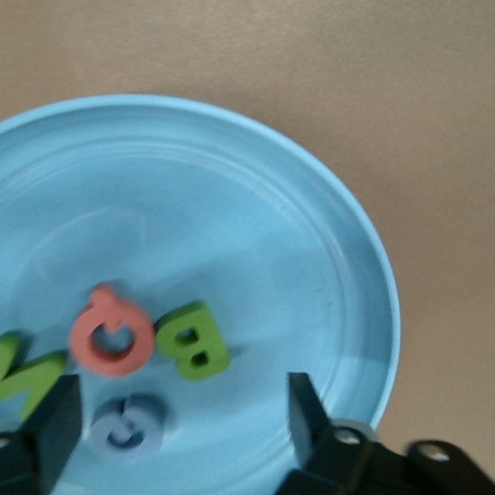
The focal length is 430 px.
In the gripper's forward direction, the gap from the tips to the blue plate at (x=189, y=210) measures 0.8 centimeters.
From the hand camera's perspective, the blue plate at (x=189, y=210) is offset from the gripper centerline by 6.8 centimeters up.
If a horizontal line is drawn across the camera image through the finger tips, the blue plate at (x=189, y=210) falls above it.
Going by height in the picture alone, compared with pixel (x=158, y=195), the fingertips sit lower.
